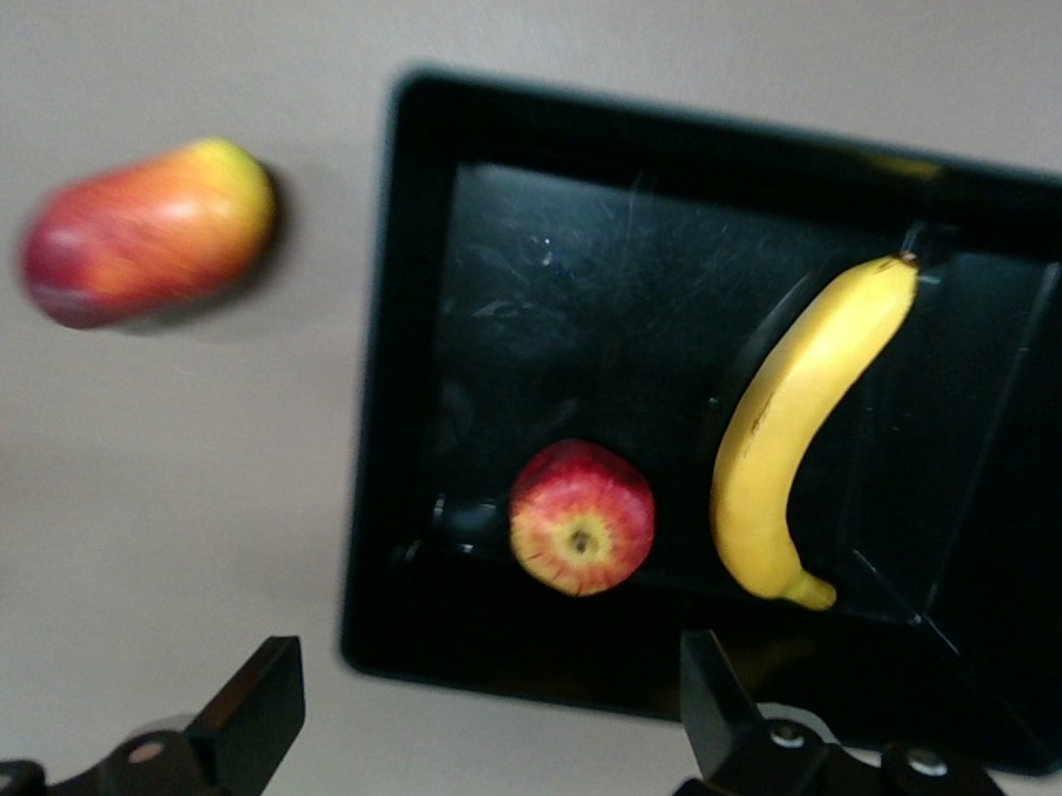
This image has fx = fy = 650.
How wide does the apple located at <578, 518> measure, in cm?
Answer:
~7.1 centimeters
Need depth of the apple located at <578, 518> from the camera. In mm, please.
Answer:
~292 millimeters
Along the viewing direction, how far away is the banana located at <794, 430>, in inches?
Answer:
~12.0 inches
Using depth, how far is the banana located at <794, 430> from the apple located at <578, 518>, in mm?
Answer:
~111 millimeters
